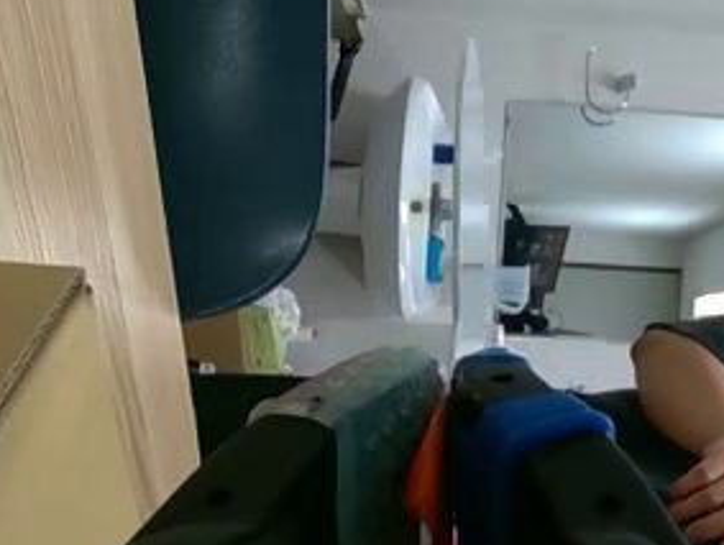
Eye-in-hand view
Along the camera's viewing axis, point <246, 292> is 24 in out.
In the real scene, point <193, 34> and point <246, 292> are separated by 6 in, point to point.
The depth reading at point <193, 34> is 21 in.
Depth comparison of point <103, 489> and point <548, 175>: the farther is point <548, 175>.
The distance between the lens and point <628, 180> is 113 in.
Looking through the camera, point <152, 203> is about 21 in away.
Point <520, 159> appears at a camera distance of 112 in.
